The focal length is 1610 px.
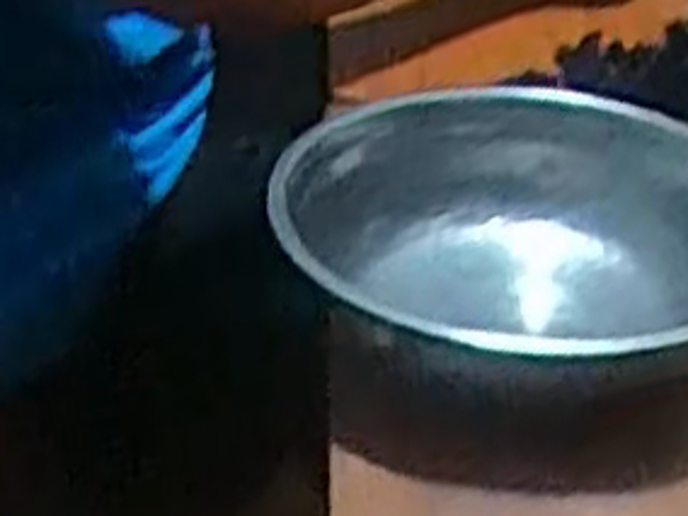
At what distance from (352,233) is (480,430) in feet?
0.46

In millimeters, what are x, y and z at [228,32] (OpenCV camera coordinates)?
(-68, -135, 975)

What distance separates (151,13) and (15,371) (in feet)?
0.97

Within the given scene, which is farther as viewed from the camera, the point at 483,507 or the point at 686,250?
the point at 686,250

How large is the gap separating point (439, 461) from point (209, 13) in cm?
41.0

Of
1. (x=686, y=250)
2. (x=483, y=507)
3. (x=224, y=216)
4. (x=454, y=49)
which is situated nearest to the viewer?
(x=483, y=507)

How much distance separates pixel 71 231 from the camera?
39.91 inches

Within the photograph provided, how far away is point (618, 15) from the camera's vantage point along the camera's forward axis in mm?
1048

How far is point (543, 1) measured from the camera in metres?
1.13

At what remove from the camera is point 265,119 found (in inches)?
44.08

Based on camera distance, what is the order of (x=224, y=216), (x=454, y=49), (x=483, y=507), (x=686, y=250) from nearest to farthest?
(x=483, y=507), (x=686, y=250), (x=454, y=49), (x=224, y=216)

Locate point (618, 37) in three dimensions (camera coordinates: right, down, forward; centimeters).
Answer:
(17.0, -13.7, 99.3)

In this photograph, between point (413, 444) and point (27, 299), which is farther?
point (27, 299)

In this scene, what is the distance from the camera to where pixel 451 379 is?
0.61 m

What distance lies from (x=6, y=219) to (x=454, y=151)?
0.34 meters

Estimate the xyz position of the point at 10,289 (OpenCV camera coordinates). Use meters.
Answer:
(-0.207, 0.020, 1.025)

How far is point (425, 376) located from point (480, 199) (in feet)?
0.57

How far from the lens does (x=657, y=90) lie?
882 millimetres

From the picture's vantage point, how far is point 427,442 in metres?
0.60

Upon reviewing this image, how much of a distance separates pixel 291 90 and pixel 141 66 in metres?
0.13

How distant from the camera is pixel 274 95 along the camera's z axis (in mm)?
1088

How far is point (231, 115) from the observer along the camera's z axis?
1099 mm
